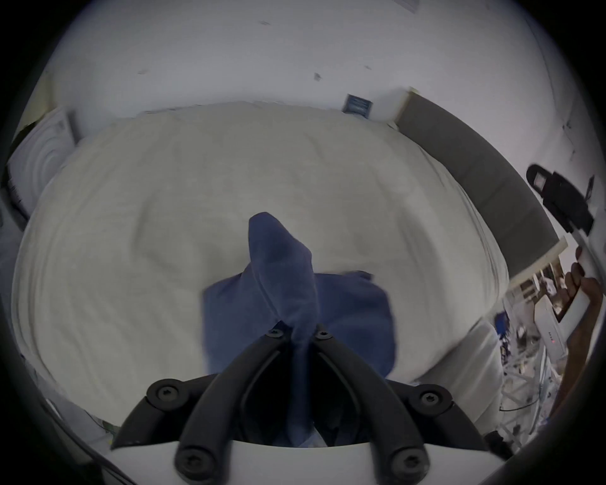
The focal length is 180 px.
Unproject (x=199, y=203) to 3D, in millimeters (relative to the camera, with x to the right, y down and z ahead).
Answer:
(-184, -71, 281)

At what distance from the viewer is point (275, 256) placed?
140 millimetres

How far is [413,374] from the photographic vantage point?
0.21m

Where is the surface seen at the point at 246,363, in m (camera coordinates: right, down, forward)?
(-0.024, 0.051, 0.063)

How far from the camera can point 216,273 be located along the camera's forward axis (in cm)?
23.0

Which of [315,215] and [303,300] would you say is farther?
[315,215]

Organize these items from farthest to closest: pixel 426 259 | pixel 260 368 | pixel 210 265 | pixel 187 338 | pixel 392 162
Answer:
pixel 392 162 > pixel 426 259 > pixel 210 265 > pixel 187 338 > pixel 260 368

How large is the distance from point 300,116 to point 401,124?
2.273 feet

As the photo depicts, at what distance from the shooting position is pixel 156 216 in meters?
0.25

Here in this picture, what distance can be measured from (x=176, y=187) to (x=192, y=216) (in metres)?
0.09

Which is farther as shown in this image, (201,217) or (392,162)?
(392,162)

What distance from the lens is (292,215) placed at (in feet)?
1.04

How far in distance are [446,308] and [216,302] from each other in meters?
0.43

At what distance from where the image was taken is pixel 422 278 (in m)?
0.31

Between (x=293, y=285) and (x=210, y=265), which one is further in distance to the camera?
(x=210, y=265)

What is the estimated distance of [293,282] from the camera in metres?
0.13

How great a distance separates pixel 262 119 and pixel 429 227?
64.5cm

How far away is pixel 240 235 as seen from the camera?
0.27 meters

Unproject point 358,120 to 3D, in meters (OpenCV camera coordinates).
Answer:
(0.295, -0.657, 0.790)

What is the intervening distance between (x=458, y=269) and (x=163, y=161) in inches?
31.30

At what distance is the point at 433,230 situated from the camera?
0.40 m

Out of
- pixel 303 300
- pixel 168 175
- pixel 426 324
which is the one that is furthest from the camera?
pixel 168 175

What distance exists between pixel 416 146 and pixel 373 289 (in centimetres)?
90.0
